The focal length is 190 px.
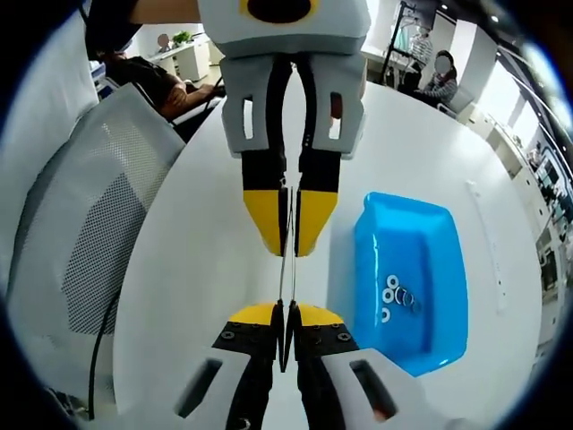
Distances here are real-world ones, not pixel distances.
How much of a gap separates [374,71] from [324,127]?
9.324ft

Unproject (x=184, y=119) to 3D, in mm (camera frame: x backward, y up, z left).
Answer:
(-560, 371, 384)

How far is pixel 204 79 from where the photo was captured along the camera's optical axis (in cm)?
231.3

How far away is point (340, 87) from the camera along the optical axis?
0.261 feet

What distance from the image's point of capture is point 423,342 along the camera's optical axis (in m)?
0.13

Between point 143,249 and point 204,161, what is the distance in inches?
5.81

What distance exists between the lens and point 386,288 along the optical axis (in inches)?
6.59

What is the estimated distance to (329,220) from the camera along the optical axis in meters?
0.21

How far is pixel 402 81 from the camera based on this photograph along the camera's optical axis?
1.41 m

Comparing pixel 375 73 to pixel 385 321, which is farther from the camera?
pixel 375 73

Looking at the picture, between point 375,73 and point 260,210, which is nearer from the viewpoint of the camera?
point 260,210

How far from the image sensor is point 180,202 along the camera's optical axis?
210 mm

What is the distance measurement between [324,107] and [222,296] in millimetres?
172

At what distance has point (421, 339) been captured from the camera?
13.6cm

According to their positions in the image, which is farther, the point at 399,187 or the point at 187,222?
the point at 399,187

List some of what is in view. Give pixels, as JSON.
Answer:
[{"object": "tweezers", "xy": [285, 259]}]

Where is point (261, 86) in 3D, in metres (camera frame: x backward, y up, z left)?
(-0.083, 0.071, 0.014)

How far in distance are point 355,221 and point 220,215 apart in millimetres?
154
